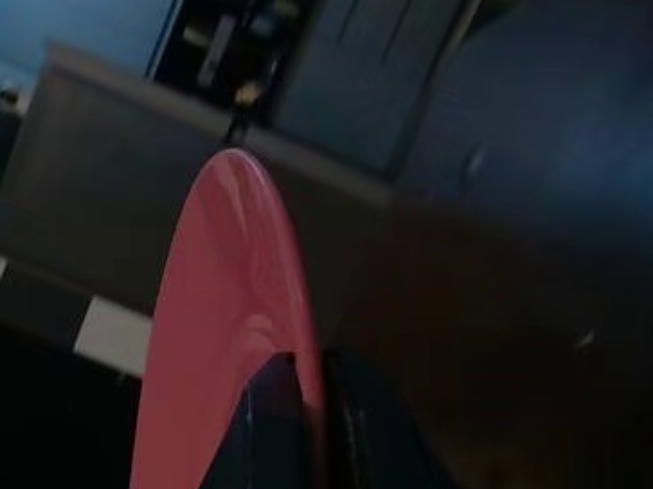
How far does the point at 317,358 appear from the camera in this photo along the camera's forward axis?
0.291 ft

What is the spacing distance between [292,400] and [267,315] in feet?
0.235

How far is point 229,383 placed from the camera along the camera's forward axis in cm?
17.7

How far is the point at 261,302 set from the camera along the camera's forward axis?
0.161 metres

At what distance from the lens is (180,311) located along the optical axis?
20.8 centimetres

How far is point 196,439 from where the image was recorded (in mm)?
195

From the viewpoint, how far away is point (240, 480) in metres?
0.076

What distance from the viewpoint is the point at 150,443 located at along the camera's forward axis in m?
0.226

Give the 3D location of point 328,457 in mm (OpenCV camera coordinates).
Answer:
(0, 24, 82)

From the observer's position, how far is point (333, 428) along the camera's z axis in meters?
0.085

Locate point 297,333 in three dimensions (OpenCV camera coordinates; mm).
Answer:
(-4, 11, 90)

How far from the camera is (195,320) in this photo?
19.9 cm

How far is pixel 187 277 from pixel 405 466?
0.441 feet

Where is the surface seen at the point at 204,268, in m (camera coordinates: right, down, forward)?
(-0.033, 0.007, 0.192)
